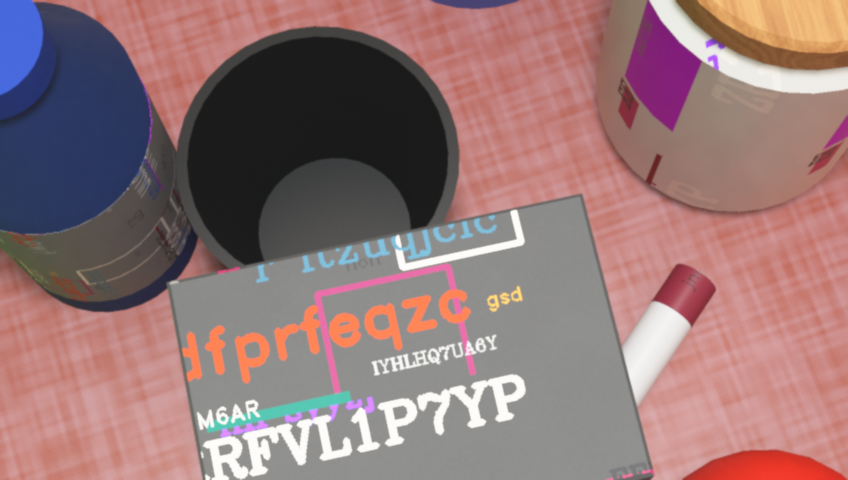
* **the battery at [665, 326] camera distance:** 481 mm
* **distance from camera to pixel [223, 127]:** 454 mm
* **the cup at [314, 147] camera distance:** 499 mm
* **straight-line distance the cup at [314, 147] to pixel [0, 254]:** 103 mm
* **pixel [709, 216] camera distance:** 505 mm
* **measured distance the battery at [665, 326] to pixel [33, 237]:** 185 mm
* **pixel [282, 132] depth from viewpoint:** 483 mm
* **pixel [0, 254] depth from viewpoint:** 504 mm
